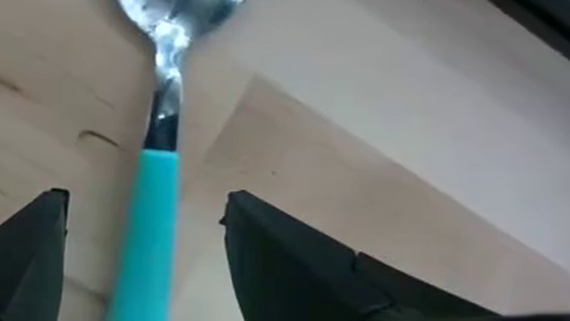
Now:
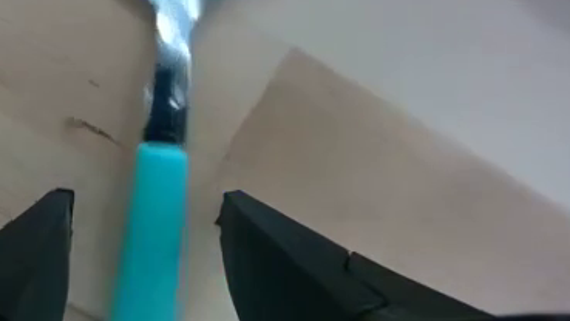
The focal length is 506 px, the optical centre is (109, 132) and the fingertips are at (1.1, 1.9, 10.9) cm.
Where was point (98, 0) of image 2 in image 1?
[107, 36]
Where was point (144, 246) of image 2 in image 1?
[143, 231]
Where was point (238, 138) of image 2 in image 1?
[215, 146]
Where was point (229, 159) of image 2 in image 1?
[207, 163]
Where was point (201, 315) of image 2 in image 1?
[189, 291]
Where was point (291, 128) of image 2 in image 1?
[255, 138]
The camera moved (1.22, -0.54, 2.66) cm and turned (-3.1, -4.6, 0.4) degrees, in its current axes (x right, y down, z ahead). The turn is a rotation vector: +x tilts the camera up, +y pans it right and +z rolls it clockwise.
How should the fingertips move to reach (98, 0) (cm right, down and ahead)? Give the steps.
Same point in image 1: (107, 36)
Lens distortion: small
Without the rotation = (107, 36) rotated by (3.1, 4.6, -0.4) degrees = (147, 7)
Disparity in x = 147 - 98 = 49 px
Pixels from centre = 147 - 109 = 38 px
Depth = (focal length * move right - pixels from centre * move ahead) / disparity = (506 * 1.22 - 38 * 2.66) / 49 = (617.32 - 101.08) / 49 = 516.24 / 49 = 10.5 cm
Right of the camera = (x - centre x) * depth / focal length = (98 - 109) * 10.5 / 506 = -0.2 cm
Down from the camera = (y - centre y) * depth / focal length = (0 - 132) * 10.5 / 506 = -2.7 cm
Offset = (right, down, depth) - fingertips = (-0.2, -2.7, 10.5) - (1.1, 1.9, 10.9) = (-1.3, -4.6, -0.4) cm
Between the fingers? no
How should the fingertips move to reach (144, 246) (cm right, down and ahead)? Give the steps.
Same point in image 1: (143, 231)
Lens distortion: small
Without the rotation = (143, 231) rotated by (3.1, 4.6, -0.4) degrees = (184, 203)
Disparity in y = 203 - 246 = -43 px
Pixels from centre = 203 - 132 = 71 px
Depth = (focal length * move down - pixels from centre * move ahead) / disparity = (506 * (-0.54) - 71 * 2.66) / (-43) = (-273.24 - 188.86) / (-43) = -462.1 / (-43) = 10.7 cm
Right of the camera = (x - centre x) * depth / focal length = (144 - 109) * 10.7 / 506 = 0.7 cm
Down from the camera = (y - centre y) * depth / focal length = (246 - 132) * 10.7 / 506 = 2.4 cm
Offset = (right, down, depth) - fingertips = (0.7, 2.4, 10.7) - (1.1, 1.9, 10.9) = (-0.4, 0.5, -0.2) cm
Between the fingers? yes
